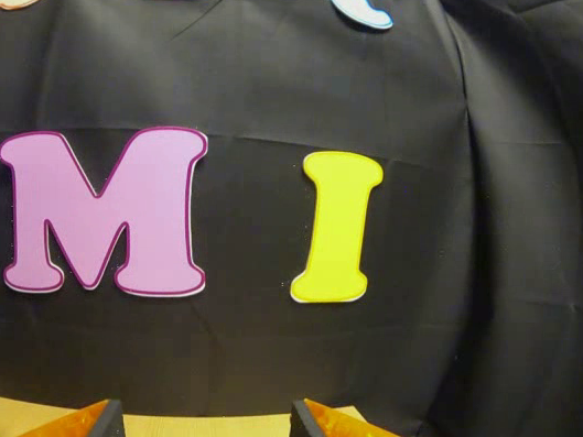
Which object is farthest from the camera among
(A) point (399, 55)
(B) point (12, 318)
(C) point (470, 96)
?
(C) point (470, 96)

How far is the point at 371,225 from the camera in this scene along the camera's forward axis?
0.688m

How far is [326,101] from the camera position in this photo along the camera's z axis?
655mm

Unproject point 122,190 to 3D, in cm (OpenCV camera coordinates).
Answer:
(-26.5, -5.5, 51.4)

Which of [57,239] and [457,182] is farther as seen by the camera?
[457,182]

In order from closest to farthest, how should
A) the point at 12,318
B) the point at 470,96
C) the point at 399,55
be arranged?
the point at 12,318, the point at 399,55, the point at 470,96

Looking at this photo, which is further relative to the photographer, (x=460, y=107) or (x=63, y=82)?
(x=460, y=107)

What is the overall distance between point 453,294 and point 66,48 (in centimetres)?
100.7

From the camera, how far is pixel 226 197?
0.583m

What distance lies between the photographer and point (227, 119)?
1.912 feet

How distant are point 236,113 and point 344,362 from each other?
0.591m

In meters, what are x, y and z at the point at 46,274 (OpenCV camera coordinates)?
(-0.404, 0.102, 0.477)

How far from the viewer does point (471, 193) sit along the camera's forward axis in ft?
2.617

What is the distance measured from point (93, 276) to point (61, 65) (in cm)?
44.2

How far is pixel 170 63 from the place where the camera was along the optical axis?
1.800 ft

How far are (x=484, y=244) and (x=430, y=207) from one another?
0.203 meters

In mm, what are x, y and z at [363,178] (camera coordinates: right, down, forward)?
(143, -88, 677)

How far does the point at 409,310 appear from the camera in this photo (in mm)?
729

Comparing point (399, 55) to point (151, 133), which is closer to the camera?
point (151, 133)

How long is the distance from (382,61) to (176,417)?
98.6cm

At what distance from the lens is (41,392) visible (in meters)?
0.494

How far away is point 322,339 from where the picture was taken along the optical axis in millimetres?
661

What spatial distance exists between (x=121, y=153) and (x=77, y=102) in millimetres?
137
